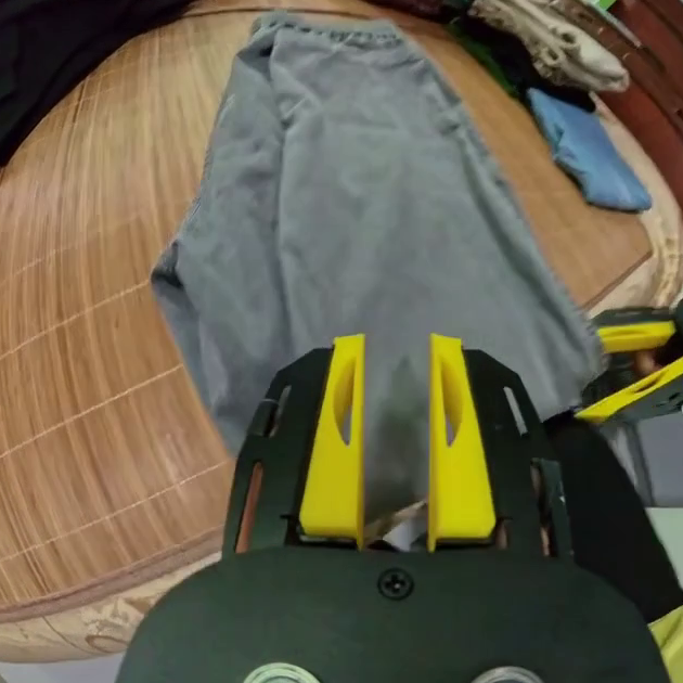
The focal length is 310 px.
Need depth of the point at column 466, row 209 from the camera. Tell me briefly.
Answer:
Estimated at 39.3 cm.
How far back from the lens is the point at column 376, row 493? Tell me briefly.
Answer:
27.0 cm.
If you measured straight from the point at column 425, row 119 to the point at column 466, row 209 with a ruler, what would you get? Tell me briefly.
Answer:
Looks like 18.6 cm.
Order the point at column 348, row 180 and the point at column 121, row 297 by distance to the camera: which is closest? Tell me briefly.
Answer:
The point at column 121, row 297 is nearer.
